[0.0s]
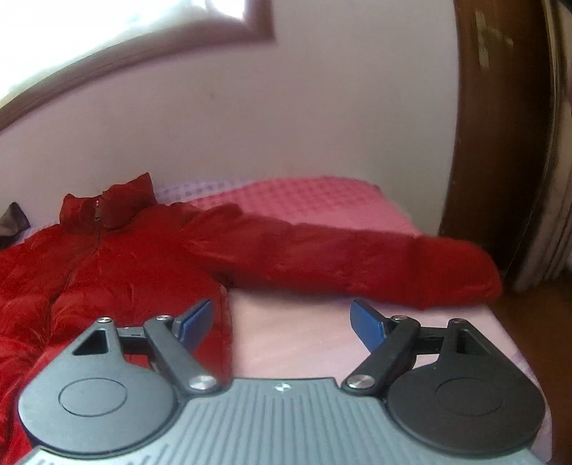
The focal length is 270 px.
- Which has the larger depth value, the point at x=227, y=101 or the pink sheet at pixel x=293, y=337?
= point at x=227, y=101
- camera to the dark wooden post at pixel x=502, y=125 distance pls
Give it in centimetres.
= 52.5
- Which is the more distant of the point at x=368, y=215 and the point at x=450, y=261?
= point at x=368, y=215
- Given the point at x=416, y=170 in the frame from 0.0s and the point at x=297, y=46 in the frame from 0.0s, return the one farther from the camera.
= point at x=416, y=170 in the frame from 0.0s
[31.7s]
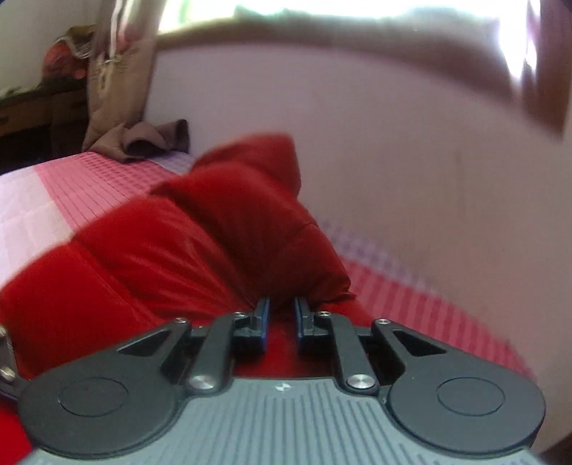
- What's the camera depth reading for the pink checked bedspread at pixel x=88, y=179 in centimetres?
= 54.9
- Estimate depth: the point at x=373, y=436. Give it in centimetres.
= 4.1
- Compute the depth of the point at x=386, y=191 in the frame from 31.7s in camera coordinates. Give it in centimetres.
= 41.6
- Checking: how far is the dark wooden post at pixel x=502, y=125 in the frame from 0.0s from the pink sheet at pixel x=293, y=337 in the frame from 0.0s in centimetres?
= 77.2
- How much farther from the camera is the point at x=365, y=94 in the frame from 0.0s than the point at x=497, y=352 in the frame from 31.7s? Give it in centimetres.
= 19.9
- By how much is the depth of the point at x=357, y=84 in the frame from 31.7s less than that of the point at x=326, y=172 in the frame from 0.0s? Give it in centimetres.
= 18.2
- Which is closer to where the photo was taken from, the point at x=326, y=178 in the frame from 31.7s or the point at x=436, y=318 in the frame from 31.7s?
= point at x=436, y=318 in the frame from 31.7s
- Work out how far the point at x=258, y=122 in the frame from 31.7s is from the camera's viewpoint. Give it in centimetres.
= 54.1
